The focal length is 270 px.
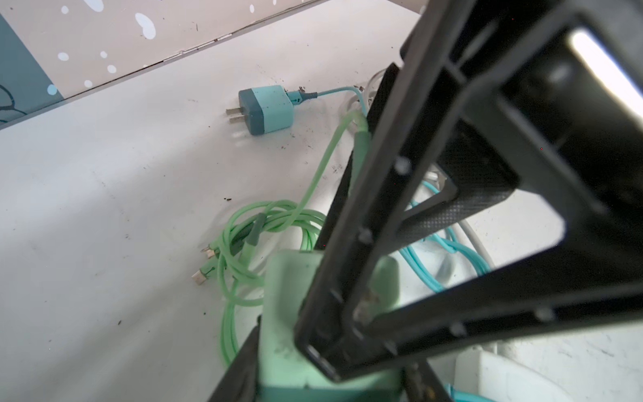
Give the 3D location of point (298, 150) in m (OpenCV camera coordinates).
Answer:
(-0.023, -0.047, 0.266)

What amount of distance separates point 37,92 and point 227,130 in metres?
0.21

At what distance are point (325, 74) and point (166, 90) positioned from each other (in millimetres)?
185

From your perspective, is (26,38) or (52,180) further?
(26,38)

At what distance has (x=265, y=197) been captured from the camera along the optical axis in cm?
23.4

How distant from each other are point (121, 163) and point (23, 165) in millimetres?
73

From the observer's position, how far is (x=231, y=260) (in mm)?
185

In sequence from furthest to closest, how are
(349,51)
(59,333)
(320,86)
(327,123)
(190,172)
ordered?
(349,51)
(320,86)
(327,123)
(190,172)
(59,333)

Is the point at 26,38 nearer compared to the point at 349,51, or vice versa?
the point at 26,38

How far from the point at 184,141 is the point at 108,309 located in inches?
5.56

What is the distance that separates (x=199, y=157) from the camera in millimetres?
250

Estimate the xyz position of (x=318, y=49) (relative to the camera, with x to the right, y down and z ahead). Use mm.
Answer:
(-4, -201, 375)

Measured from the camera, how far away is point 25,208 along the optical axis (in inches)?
8.19

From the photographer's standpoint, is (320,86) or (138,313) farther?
(320,86)

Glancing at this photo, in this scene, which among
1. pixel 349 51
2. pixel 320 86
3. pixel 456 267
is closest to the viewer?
pixel 456 267

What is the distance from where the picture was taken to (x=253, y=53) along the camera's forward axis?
1.156 ft

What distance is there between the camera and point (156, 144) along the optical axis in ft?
0.83

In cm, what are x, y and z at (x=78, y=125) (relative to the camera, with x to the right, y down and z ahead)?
(-22.8, -6.7, 25.6)

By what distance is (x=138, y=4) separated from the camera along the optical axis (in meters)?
0.31

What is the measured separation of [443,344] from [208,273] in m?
0.17

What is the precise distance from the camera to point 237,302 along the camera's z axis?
18.0 centimetres

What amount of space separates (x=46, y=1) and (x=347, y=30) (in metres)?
0.35

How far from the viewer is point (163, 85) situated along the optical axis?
0.986 ft
